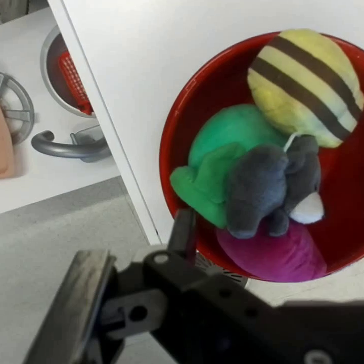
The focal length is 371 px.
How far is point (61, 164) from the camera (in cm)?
68.3
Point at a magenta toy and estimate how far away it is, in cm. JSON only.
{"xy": [279, 253], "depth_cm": 21.7}
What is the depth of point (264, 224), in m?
0.21
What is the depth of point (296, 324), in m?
0.08
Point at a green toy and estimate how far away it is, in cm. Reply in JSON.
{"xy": [232, 131], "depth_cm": 22.1}
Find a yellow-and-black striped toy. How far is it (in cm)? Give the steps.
Position in the image: (307, 86)
Endpoints: (275, 125), (343, 50)
Size in pixels = √((343 − 275)² + (125 − 50)²) = 101 px
Physical size ≈ 4.9 cm
Depth = focal length × physical size / size in pixels = 371 × 4.9 / 101 = 18.0 cm
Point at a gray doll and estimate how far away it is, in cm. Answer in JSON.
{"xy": [256, 186], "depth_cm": 18.9}
